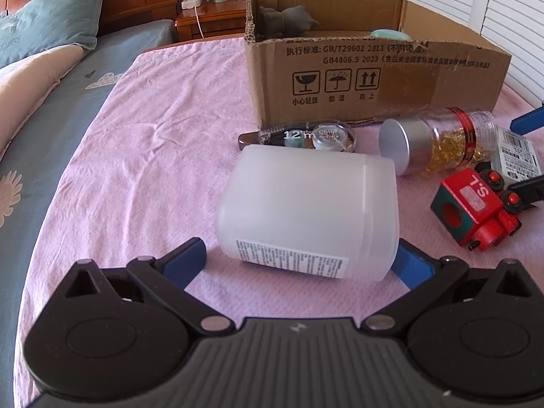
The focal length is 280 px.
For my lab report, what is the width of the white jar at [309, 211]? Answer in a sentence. My estimate is 3.2 inches.
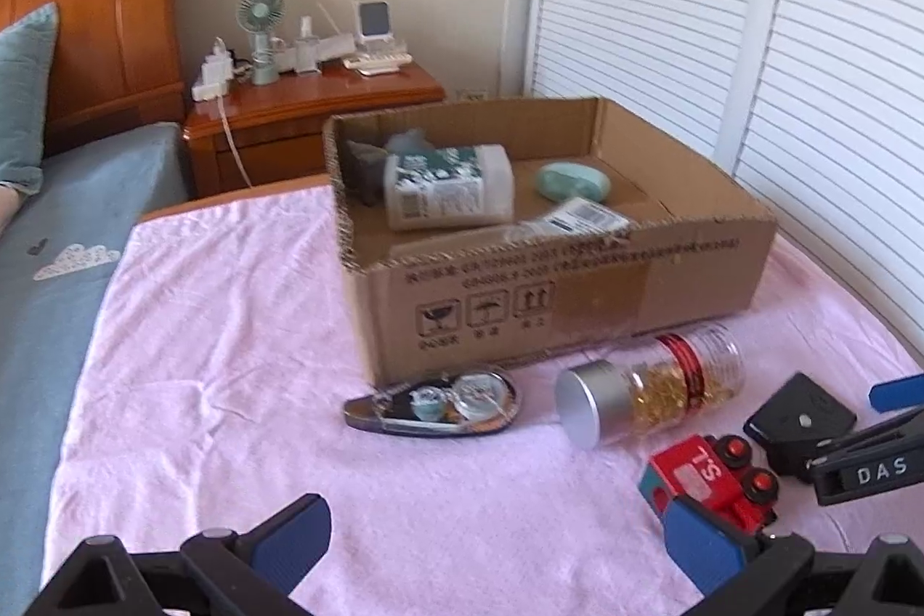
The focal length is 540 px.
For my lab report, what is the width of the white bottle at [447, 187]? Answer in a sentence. My estimate is 3.3 inches.
